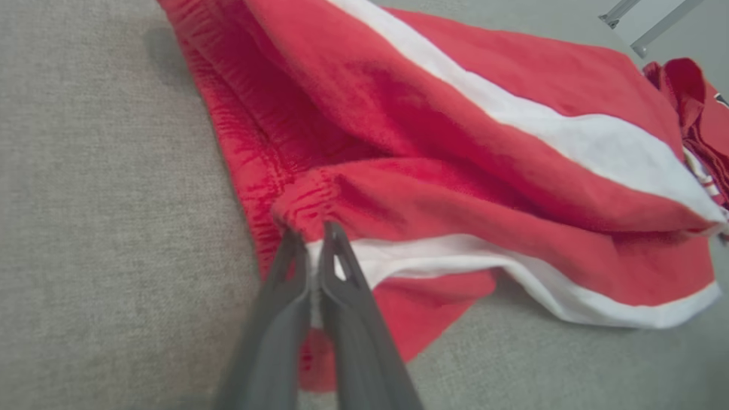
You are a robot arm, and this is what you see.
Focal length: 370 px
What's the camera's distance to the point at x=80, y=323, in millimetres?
89 millimetres.

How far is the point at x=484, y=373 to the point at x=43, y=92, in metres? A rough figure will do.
0.19 metres.

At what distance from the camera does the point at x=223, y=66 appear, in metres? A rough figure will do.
0.12 metres.

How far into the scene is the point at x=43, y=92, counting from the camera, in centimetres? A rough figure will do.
11 centimetres.

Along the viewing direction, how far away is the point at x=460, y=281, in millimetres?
135 millimetres.

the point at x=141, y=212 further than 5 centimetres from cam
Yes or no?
Yes.

